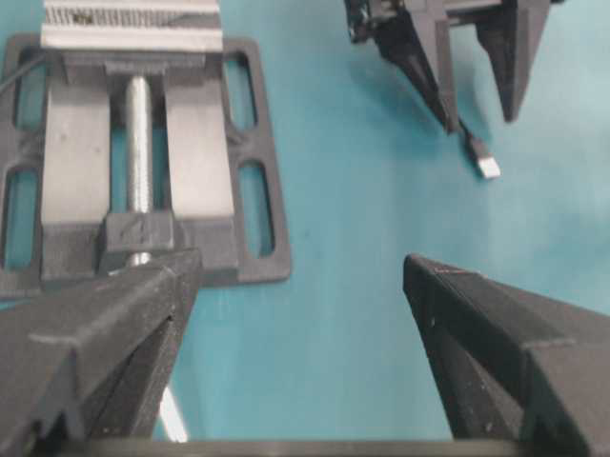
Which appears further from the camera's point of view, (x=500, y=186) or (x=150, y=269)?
(x=500, y=186)

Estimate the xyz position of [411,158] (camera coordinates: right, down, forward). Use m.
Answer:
(0.079, -0.045, 0.408)

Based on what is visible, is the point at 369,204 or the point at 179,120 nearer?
the point at 179,120

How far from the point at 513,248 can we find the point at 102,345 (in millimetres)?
339

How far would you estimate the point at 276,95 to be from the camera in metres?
0.412

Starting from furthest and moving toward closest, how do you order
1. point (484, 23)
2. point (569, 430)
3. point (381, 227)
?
point (484, 23)
point (381, 227)
point (569, 430)

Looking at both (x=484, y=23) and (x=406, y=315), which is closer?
(x=406, y=315)

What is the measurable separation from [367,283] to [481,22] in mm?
197

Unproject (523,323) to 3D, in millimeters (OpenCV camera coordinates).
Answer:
(39, 17, 104)

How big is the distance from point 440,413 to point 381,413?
34mm

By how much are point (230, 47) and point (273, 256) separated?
0.160 meters

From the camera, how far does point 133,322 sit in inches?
4.46

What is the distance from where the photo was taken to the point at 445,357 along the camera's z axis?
13.7 centimetres

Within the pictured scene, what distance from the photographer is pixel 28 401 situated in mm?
87

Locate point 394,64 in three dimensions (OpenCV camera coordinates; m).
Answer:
(0.069, -0.111, 0.417)

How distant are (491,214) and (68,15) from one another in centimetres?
29.1

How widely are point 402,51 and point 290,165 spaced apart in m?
0.108

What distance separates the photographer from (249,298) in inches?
13.54

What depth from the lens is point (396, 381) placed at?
33.8cm

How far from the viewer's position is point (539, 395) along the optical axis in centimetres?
9.3

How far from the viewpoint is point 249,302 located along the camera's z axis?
13.49 inches

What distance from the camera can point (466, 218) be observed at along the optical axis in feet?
1.295

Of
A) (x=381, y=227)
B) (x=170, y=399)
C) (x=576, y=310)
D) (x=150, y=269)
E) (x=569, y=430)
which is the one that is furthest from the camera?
(x=381, y=227)
